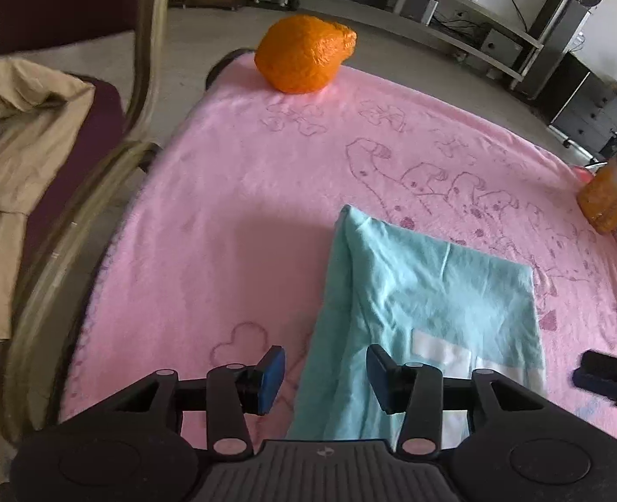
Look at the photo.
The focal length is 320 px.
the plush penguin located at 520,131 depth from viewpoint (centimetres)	Can't see any plush penguin.
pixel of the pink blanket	246,196
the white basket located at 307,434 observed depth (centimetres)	Not in the image.
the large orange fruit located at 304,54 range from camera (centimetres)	28.3
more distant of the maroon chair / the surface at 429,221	surface at 429,221
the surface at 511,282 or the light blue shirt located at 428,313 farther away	surface at 511,282
